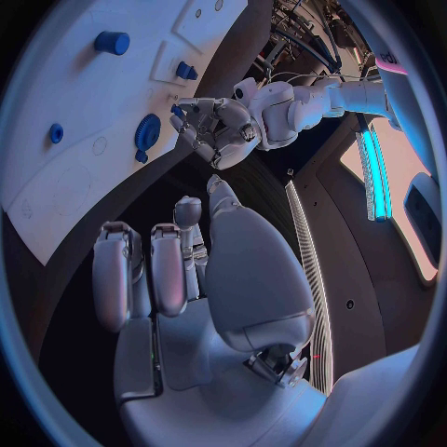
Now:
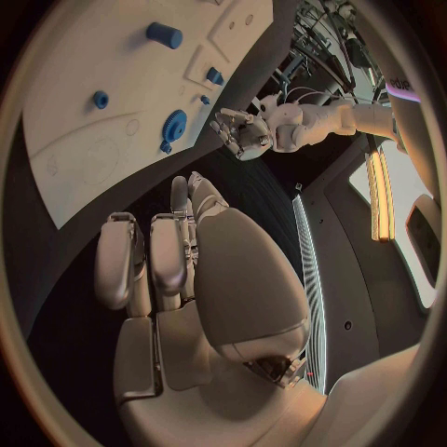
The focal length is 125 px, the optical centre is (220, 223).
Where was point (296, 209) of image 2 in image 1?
[289, 194]
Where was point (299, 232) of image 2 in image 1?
[294, 218]
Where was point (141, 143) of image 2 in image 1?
[112, 159]
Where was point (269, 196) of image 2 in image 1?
[261, 185]
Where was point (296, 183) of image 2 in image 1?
[288, 169]
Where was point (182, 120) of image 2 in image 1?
[155, 125]
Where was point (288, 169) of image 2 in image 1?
[278, 155]
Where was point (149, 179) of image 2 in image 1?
[130, 191]
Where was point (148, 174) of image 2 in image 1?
[128, 187]
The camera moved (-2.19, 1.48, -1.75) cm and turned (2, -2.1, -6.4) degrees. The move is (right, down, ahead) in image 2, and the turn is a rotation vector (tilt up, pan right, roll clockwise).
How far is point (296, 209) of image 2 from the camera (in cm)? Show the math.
Same point in image 1: (289, 194)
Lens distortion: too large to triangulate
Depth by eye ~ 270.7 cm
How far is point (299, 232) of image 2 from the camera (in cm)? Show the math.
Same point in image 1: (294, 218)
Lens distortion: too large to triangulate
Depth by eye ~ 225.8 cm
